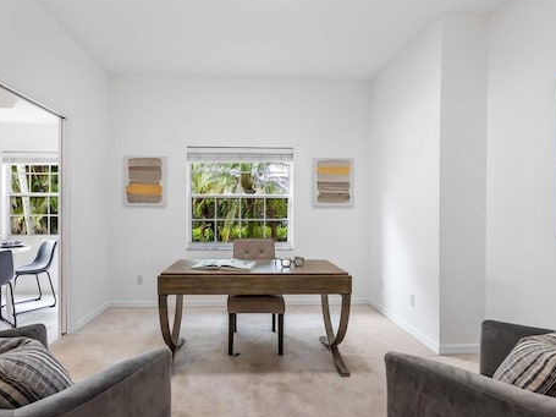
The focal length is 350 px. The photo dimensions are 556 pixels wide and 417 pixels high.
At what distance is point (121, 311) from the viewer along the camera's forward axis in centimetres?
383

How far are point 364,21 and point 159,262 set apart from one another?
10.7 feet

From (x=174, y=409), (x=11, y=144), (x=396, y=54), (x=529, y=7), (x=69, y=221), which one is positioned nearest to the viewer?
(x=174, y=409)

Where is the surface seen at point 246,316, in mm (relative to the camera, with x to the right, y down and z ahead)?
(-357, 1182, 3748)

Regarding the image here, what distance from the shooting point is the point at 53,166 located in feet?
16.6

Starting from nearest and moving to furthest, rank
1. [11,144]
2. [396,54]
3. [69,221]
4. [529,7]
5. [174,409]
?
1. [174,409]
2. [529,7]
3. [69,221]
4. [396,54]
5. [11,144]

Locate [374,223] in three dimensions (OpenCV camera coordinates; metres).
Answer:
(1.15, 0.18, 4.29)

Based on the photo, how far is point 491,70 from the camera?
2955mm

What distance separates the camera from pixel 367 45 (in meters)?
3.54

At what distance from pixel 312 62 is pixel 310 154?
1.03 m

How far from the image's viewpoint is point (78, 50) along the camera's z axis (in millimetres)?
3295

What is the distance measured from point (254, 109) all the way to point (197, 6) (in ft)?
5.24

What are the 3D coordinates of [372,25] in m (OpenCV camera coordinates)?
(0.80, -1.58, 3.16)

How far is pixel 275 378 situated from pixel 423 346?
4.77 feet

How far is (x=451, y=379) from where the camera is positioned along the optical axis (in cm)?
103

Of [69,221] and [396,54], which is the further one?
[396,54]

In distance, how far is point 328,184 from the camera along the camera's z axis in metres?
4.35

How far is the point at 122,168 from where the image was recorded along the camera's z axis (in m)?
4.04

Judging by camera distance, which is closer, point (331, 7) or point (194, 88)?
point (331, 7)

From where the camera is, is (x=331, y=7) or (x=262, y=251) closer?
(x=331, y=7)

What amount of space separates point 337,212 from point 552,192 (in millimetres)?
2247

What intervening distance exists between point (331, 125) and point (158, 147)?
2132mm

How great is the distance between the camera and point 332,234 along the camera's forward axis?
14.3 feet
